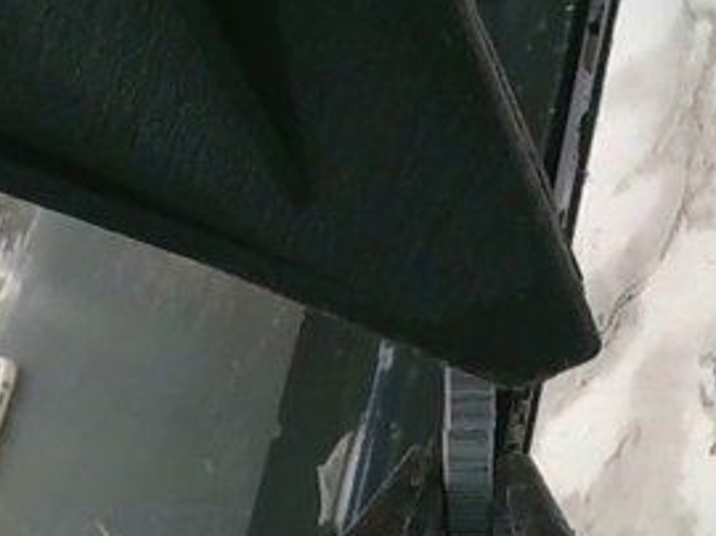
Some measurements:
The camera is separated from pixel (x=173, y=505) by forty-eight centimetres.
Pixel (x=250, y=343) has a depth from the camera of forty-nine centimetres.
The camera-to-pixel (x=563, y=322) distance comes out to eleven centimetres.
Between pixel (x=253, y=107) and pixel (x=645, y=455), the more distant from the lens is pixel (x=645, y=455).
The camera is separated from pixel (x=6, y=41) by eleven centimetres.
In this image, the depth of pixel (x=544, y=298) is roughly eleven centimetres.
